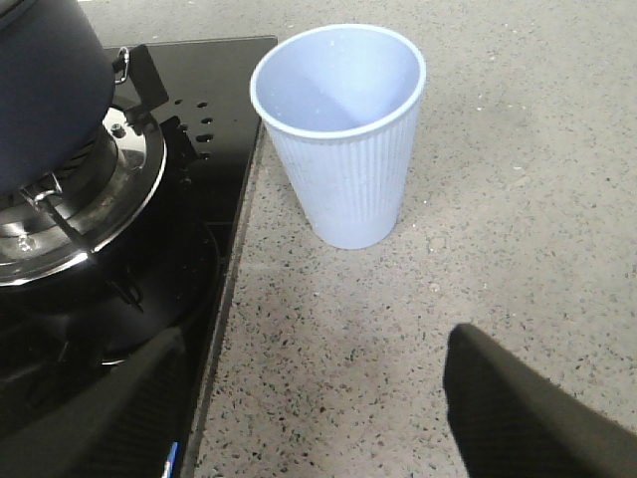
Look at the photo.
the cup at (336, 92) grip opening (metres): 0.073
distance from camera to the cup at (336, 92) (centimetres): 27.6
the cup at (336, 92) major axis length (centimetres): 10.7
